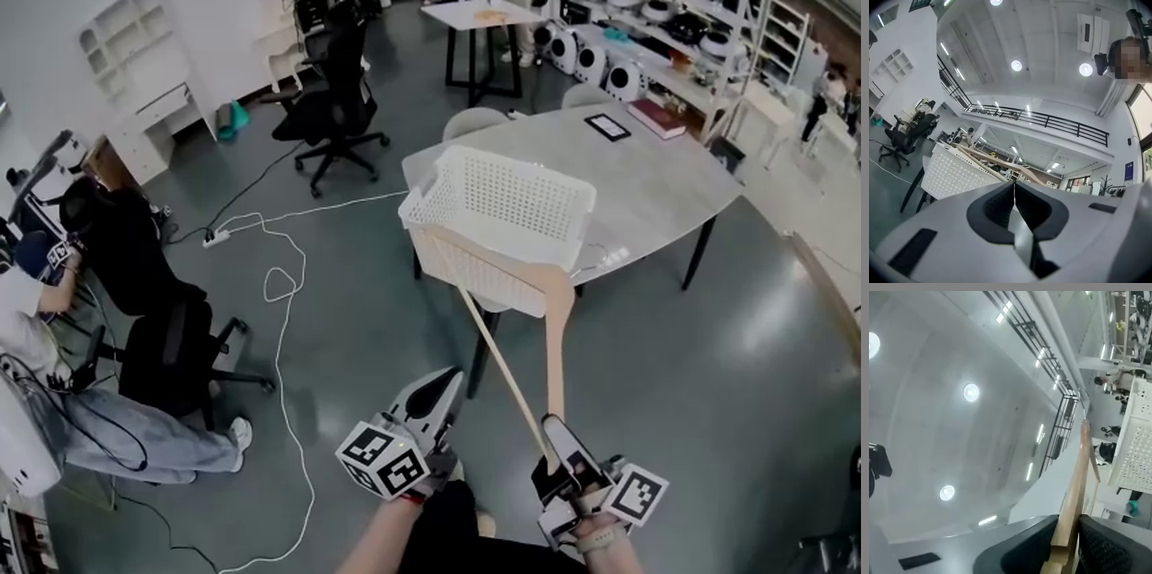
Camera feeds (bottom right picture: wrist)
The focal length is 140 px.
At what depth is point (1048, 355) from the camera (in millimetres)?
3950

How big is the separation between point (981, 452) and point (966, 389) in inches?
83.65

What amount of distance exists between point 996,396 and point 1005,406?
1.781 feet

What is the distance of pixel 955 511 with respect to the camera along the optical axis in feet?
15.090

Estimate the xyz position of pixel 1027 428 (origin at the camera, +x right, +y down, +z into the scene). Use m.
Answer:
(0.707, -0.166, 6.214)

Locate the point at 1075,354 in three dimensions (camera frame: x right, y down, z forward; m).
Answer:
(1.508, -2.084, 3.119)

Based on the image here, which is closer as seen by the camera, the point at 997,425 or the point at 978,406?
the point at 978,406

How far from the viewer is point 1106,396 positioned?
16.220 feet

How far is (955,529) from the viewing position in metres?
4.551

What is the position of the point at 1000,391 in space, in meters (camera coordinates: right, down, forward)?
(-0.391, -1.442, 5.094)

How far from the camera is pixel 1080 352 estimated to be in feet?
11.340

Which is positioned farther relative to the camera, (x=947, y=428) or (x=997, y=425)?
(x=997, y=425)

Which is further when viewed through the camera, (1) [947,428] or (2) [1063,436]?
(2) [1063,436]

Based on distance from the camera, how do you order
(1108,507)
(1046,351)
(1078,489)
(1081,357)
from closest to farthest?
(1078,489) < (1108,507) < (1081,357) < (1046,351)

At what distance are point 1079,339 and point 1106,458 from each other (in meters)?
3.598

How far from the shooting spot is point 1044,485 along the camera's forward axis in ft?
12.623

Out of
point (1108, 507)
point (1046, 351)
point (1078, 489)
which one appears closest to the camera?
point (1078, 489)

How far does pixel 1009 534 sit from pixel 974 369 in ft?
15.826

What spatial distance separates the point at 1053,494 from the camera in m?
3.590

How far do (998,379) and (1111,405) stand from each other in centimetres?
454.1

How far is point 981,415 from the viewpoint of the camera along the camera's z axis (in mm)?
4843

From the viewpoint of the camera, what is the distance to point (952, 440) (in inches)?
171.69

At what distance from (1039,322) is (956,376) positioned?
2.670 m
